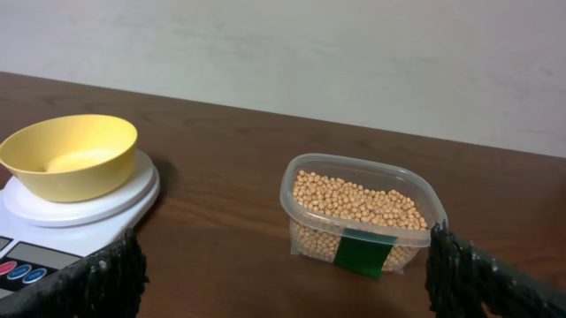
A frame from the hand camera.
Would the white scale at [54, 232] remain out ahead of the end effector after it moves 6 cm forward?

Yes.

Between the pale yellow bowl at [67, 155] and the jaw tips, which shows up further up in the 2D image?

The pale yellow bowl at [67, 155].

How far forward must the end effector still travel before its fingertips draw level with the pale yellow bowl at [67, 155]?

21.4 cm.

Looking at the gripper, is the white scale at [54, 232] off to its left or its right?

Left.

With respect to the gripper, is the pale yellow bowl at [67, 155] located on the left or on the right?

Left.

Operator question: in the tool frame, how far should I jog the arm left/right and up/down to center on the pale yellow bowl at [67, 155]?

23.7 cm left, then 5.7 cm down.

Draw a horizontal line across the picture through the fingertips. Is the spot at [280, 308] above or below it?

Below.

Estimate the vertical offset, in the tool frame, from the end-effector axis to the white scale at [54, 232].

9.9 cm down.

